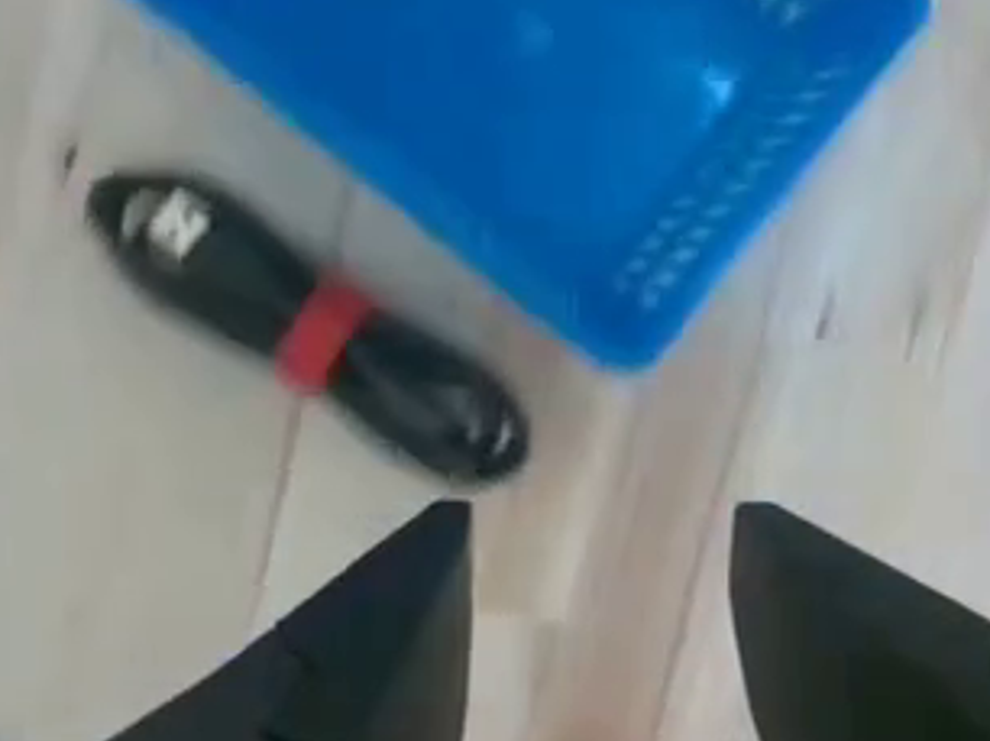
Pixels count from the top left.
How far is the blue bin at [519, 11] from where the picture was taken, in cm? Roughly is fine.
29 centimetres.
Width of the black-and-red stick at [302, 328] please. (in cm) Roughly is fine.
3 centimetres.
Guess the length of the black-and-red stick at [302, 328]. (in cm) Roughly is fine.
13 centimetres.
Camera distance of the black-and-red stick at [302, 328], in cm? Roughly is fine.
27 centimetres.
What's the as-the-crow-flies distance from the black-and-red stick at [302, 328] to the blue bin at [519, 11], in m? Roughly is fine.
0.10 metres.
